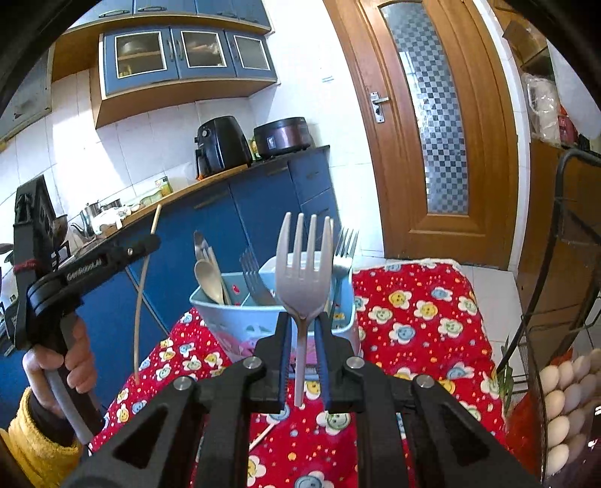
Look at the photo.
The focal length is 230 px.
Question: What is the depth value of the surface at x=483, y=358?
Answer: 207 mm

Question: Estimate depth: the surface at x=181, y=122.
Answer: 1024 mm

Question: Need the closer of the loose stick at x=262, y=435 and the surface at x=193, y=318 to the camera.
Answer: the loose stick at x=262, y=435

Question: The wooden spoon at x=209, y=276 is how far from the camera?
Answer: 286 mm

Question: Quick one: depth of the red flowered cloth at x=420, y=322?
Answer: 303 mm

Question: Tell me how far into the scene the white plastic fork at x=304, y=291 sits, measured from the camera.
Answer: 112 mm

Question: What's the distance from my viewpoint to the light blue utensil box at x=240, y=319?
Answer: 232 mm

